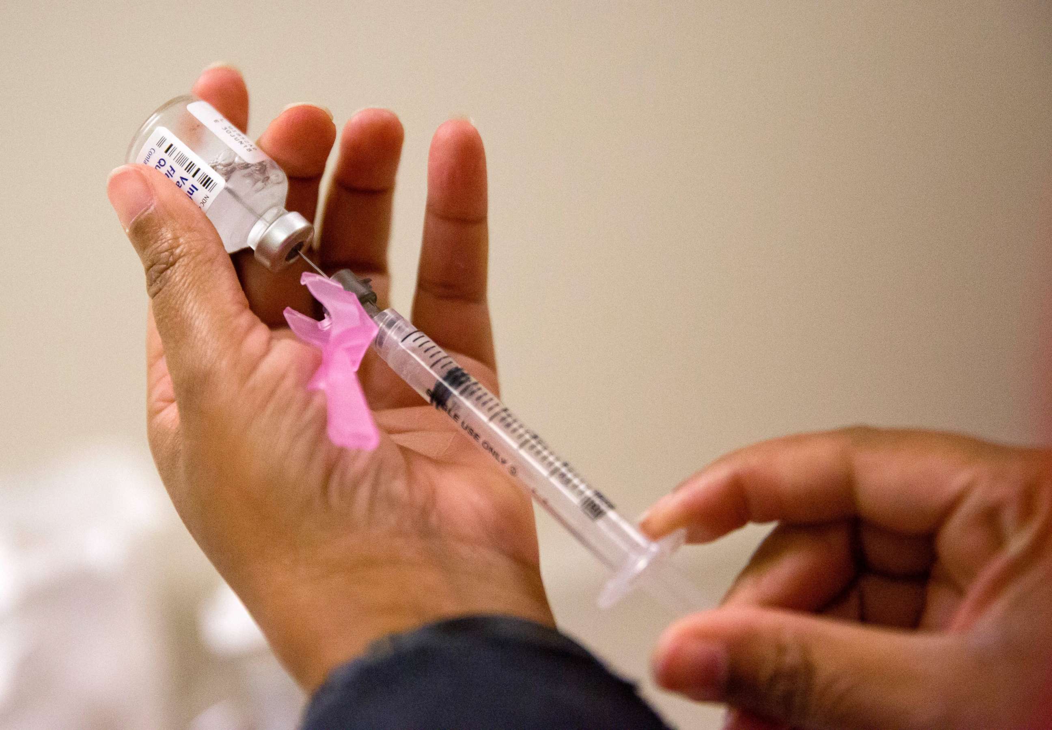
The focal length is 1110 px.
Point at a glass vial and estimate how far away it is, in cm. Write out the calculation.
Location: (223, 179)
Edges: (154, 112), (297, 251)
Size in pixels = sqrt((297 - 154)^2 + (251 - 112)^2) = 199 px
Actual size ≈ 4.6 cm
Distance = focal length * actual size / size in pixels = 1110 * 4.6 / 199 = 25.7 cm
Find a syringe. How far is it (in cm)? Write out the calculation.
Location: (527, 457)
Edges: (300, 255), (695, 609)
Size in pixels = sqrt((695 - 300)^2 + (609 - 255)^2) = 530 px
Actual size ≈ 11.2 cm
Distance = focal length * actual size / size in pixels = 1110 * 11.2 / 530 = 23.5 cm
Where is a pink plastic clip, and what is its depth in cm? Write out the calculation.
Location: (340, 360)
Edges: (319, 274), (356, 447)
Size in pixels = sqrt((356 - 319)^2 + (447 - 274)^2) = 177 px
Actual size ≈ 4.0 cm
Distance = focal length * actual size / size in pixels = 1110 * 4.0 / 177 = 25.1 cm
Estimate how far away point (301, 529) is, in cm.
22.8
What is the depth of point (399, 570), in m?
0.23
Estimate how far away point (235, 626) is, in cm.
34.6
